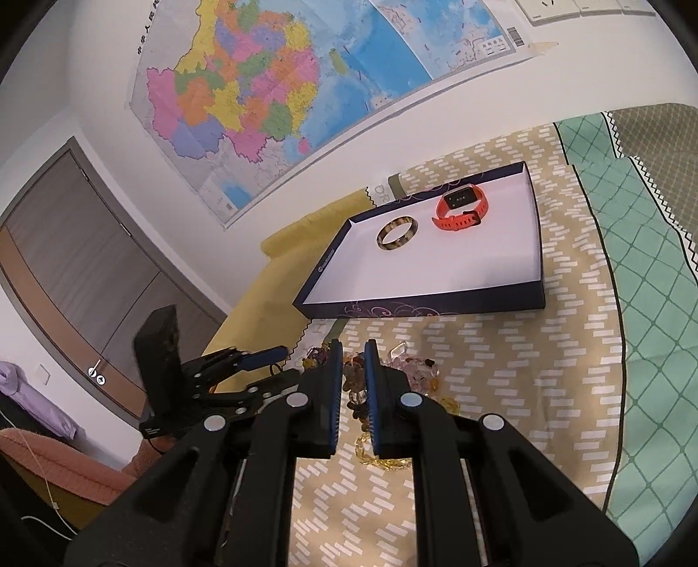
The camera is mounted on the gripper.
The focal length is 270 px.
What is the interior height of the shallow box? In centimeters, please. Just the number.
2.6
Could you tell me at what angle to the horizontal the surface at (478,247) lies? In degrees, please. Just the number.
2
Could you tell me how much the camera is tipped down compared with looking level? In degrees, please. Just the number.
29
